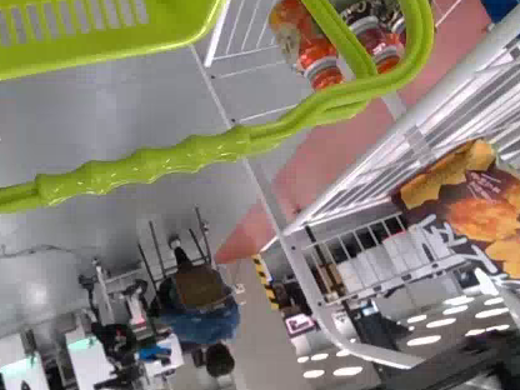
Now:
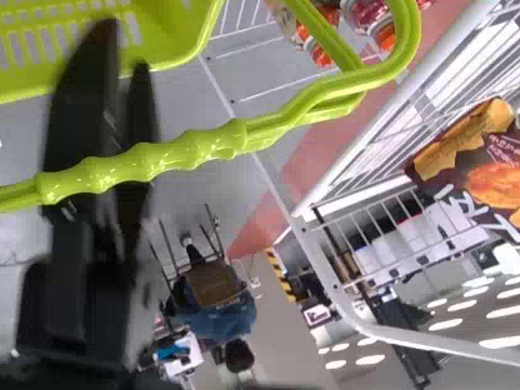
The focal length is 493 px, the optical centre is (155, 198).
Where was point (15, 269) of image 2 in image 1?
[3, 261]
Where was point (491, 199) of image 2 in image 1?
[470, 231]
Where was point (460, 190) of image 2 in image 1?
[441, 221]
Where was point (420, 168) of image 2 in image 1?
[406, 197]
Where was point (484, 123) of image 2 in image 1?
[467, 161]
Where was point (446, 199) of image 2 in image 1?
[428, 228]
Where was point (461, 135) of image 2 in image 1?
[446, 170]
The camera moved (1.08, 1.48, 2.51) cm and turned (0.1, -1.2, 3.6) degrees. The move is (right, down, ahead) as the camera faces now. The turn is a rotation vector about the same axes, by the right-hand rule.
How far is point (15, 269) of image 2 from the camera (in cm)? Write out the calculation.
Same point in image 1: (3, 261)
Lens distortion: small
Corrected for the turn = (3, 261) rotated by (-0.1, 1.2, -3.6) degrees = (18, 271)
Disparity in x = 18 - 15 = 3 px, too small to triangulate
Depth ≈ 326.3 cm
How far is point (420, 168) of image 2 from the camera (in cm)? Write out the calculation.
Same point in image 1: (406, 197)
Lens distortion: small
Corrected for the turn = (406, 197) rotated by (-0.1, 1.2, -3.6) degrees = (419, 182)
Disparity in y = 182 - 168 = 14 px
Pixels from centre = 182 - 198 = -16 px
Depth = (focal length * move down - pixels from centre * move ahead) / disparity = (493 * 1.48 - (-16) * 2.51) / 14 = (729.64 - (-40.16)) / 14 = 769.8 / 14 = 55.0 cm
